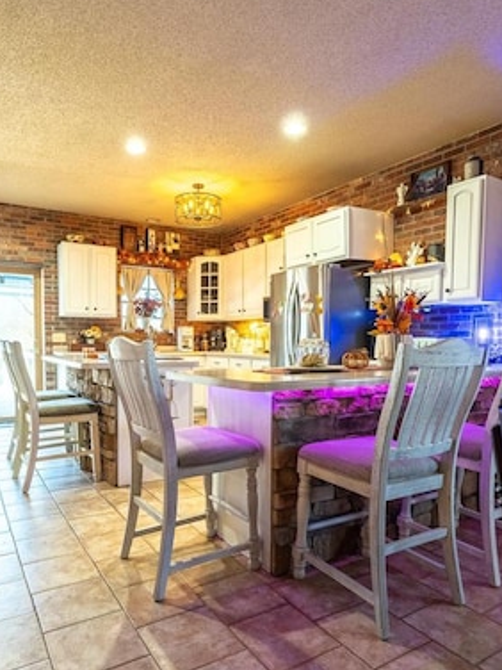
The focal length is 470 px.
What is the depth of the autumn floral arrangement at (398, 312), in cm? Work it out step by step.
Endpoints: (373, 309), (422, 309)
Actual size ~ 27.1 cm
Apparent size = 422 - 373 = 49 px
Distance from the camera = focal length * actual size / apparent size = 470 * 27.1 / 49 = 259.9 cm
